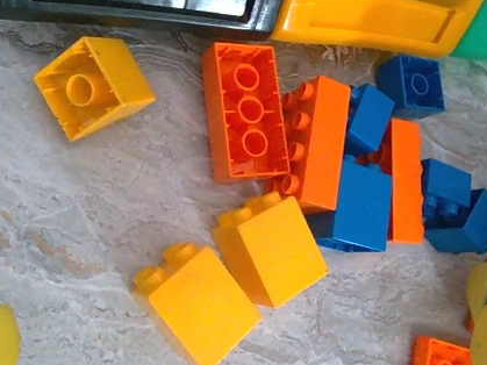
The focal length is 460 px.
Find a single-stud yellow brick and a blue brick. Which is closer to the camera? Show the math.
Single-stud yellow brick: at (94, 84), depth ≈ 18.4 cm
Blue brick: at (409, 78), depth ≈ 26.4 cm
Compare the depths: 18.4 < 26.4
Closer to the camera: single-stud yellow brick
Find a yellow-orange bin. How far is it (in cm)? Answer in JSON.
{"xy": [344, 5], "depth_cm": 22.2}
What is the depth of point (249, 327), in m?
0.183
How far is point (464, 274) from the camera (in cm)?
28.0
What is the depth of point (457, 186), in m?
0.247
